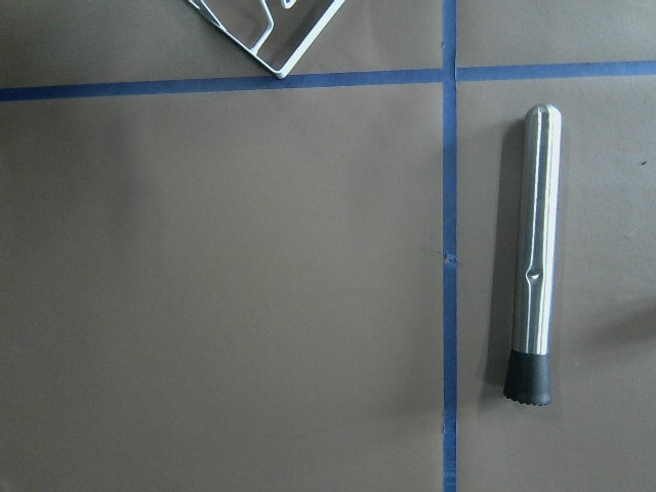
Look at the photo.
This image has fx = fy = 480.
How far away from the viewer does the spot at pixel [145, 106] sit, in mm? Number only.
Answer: 366
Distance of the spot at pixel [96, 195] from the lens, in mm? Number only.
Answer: 373
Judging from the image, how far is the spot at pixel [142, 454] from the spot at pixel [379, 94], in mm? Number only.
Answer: 338
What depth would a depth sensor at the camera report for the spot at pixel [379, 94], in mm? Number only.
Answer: 352
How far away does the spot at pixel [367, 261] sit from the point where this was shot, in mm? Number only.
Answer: 361
